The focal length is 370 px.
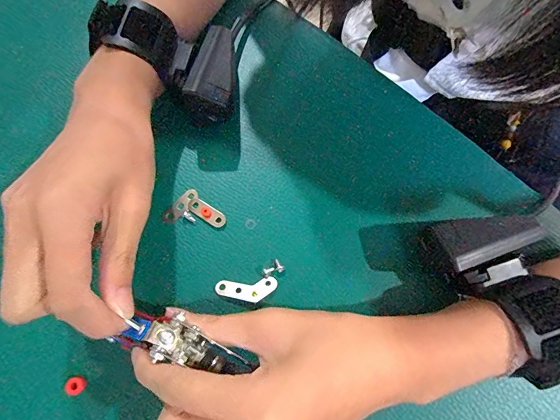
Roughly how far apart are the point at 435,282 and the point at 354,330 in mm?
81

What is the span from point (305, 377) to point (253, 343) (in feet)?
0.108

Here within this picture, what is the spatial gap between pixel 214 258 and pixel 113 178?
0.091m

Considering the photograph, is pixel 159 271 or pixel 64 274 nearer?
pixel 64 274

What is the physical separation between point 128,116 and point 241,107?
9.4 centimetres

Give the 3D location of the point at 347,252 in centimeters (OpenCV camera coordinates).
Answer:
(4.6, 2.9, 25.5)

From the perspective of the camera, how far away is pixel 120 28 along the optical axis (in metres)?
0.220

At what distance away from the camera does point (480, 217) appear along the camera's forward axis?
0.838 feet

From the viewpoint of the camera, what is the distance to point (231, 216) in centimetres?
26.0

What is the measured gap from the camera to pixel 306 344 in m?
0.174

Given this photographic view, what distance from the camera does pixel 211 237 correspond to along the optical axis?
0.256m

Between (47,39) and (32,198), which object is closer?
(32,198)

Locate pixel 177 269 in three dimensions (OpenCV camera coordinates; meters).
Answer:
(-0.068, 0.039, 0.247)

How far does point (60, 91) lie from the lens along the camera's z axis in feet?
3.093

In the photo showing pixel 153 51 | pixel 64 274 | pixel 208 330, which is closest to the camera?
pixel 64 274

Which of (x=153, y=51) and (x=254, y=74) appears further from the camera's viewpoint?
(x=254, y=74)

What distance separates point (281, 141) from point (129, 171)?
128 mm

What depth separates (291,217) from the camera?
26.5cm

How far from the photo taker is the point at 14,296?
163mm

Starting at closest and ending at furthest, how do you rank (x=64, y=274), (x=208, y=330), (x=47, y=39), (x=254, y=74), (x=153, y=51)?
(x=64, y=274)
(x=208, y=330)
(x=153, y=51)
(x=254, y=74)
(x=47, y=39)

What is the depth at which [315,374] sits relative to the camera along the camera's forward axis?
16.1 centimetres

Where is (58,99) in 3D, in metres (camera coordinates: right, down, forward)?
(-0.577, -0.286, 0.963)

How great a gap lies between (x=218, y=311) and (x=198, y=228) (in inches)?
2.26
